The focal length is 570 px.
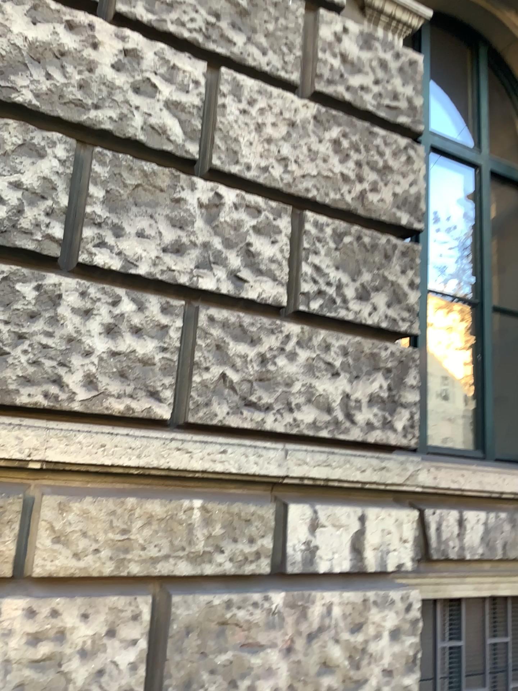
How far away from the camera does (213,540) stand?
6.64 feet

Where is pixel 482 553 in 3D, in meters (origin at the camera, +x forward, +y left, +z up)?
(2.99, -1.17, -1.12)

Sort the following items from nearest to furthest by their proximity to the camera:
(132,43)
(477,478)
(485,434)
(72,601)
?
(72,601)
(132,43)
(477,478)
(485,434)

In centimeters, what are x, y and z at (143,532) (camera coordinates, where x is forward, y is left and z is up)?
(190, 38, -64)

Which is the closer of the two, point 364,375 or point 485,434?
point 364,375

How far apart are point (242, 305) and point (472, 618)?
2.26 m

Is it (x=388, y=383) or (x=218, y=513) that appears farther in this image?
(x=388, y=383)

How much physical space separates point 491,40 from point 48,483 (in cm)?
415

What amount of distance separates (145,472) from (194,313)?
0.60 m

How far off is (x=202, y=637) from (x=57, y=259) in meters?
1.38

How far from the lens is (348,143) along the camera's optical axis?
8.57ft

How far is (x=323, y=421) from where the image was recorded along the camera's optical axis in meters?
2.32

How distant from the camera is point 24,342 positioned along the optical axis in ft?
6.00

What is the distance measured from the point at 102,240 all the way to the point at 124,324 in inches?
12.1

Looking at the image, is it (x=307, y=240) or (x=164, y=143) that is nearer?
(x=164, y=143)

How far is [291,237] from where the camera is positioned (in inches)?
94.4

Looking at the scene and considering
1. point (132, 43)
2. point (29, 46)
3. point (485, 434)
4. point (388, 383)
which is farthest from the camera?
point (485, 434)

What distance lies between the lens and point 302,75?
2.60 m

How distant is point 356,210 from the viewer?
2.59 meters

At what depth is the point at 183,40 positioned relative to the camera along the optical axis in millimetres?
2309

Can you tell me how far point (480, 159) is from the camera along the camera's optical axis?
3.95 metres

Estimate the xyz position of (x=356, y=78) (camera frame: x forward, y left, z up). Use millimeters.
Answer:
(2717, -466, 1232)

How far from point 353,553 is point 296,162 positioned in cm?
164
